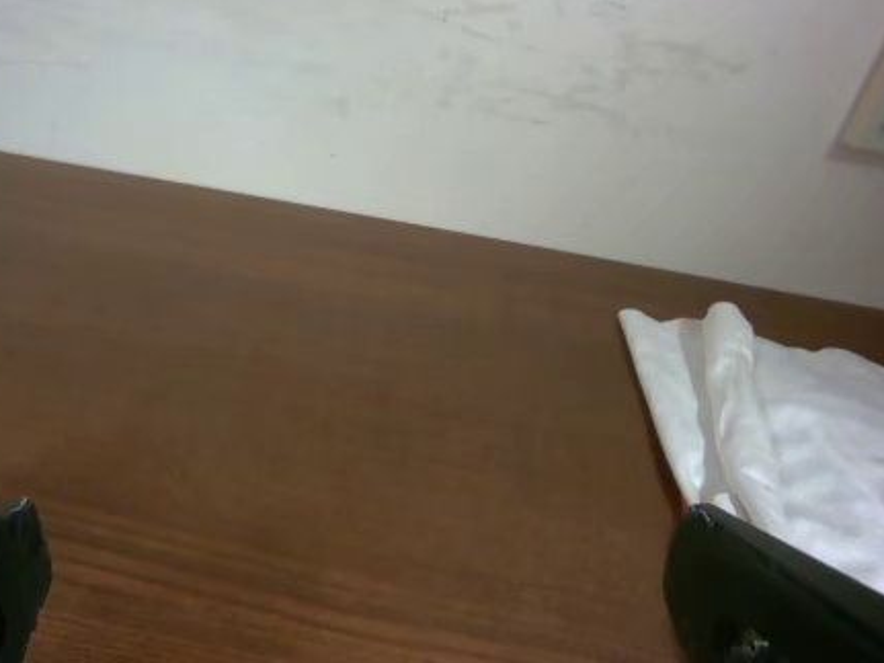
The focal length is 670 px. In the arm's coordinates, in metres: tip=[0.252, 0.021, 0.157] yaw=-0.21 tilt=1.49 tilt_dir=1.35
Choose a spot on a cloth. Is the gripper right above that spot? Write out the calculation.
Cloth: pixel (807, 440)
Spot straight below the gripper: below the picture
Gap right in the picture ≈ 0.288 m
Gap up in the picture ≈ 0.232 m
Picture right, in the arm's axes = (cos(yaw), sin(yaw)) = (cos(-0.21), sin(-0.21)) = (0.978, -0.208)
Picture up, in the arm's axes = (-sin(yaw), cos(yaw)) = (0.208, 0.978)
Move = gap right · picture right + gap up · picture up = 0.288 · (0.978, -0.208) + 0.232 · (0.208, 0.978) = (0.330, 0.167) m
Target = tip + move = (0.252, 0.021) + (0.330, 0.167) = (0.582, 0.188) m
Distance to move = √(0.330² + 0.167²) = 0.370 m
Lined up (within 0.02 m)? 0.370 ≥ 0.02, so no
